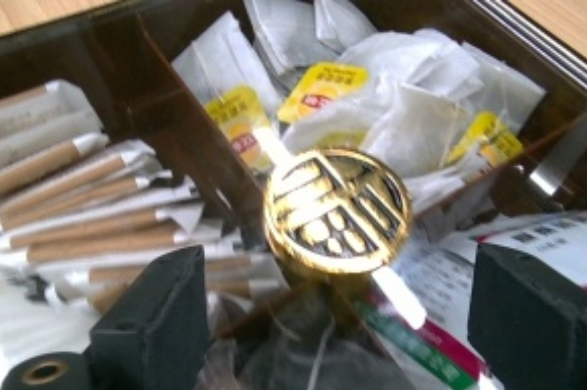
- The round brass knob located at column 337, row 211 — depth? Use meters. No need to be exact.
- 0.10 m
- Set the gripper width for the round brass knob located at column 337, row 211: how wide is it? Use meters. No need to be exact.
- 0.03 m
